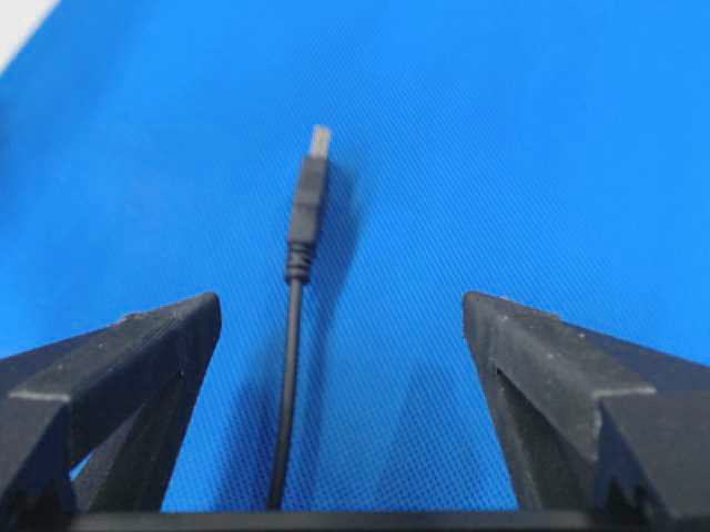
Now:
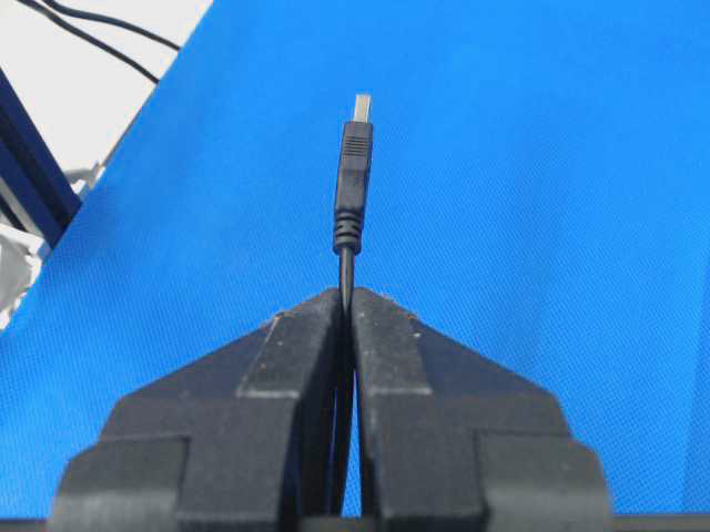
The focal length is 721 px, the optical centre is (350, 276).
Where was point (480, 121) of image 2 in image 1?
[434, 20]
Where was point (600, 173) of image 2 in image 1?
[579, 73]
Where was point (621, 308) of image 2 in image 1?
[610, 224]
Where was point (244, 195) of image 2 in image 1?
[148, 109]
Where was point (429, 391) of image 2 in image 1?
on the gripper
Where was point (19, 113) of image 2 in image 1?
out of view
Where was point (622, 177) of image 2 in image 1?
[605, 78]
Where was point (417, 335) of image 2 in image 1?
on the gripper
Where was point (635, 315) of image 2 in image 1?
[627, 232]
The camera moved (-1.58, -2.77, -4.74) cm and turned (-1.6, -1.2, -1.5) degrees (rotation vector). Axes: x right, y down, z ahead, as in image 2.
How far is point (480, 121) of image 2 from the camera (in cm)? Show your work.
Same point in image 1: (434, 20)
Lens distortion: small
Corrected for the turn = (434, 20) rotated by (1.6, 1.2, 1.5) degrees = (457, -1)
Parallax in y = -1 - 121 = -122 px
Pixels from centre = -1 - 276 = -277 px
Depth = (focal length * move down - pixels from centre * move ahead) / parallax = (721 * (-2.77) - (-277) * (-4.74)) / (-122) = (-1997.17 - 1312.98) / (-122) = -3310.15 / (-122) = 27.1 cm
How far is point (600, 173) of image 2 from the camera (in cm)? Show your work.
Same point in image 1: (579, 73)
Lens distortion: small
Corrected for the turn = (579, 73) rotated by (1.6, 1.2, 1.5) degrees = (603, 56)
Parallax in y = 56 - 173 = -117 px
Pixels from centre = 56 - 276 = -220 px
Depth = (focal length * move down - pixels from centre * move ahead) / parallax = (721 * (-2.77) - (-220) * (-4.74)) / (-117) = (-1997.17 - 1042.8) / (-117) = -3039.97 / (-117) = 26.0 cm
